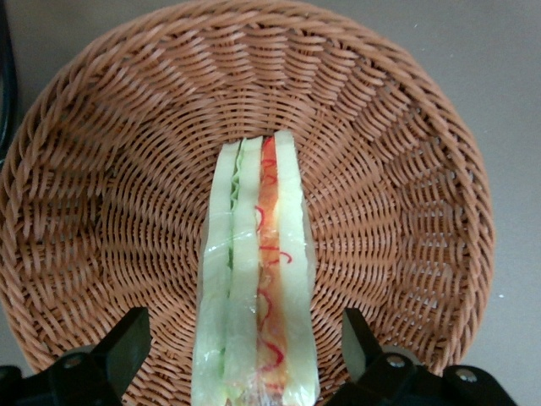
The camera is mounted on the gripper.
Moving straight along its axis, the tool tip reaches the level of the basket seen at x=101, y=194 after 8 centimeters.
Lining up the fingers on the basket means moving them 11 centimeters to the left and 5 centimeters up.
In the wrist camera image, pointing straight at the sandwich requires the gripper to move up.
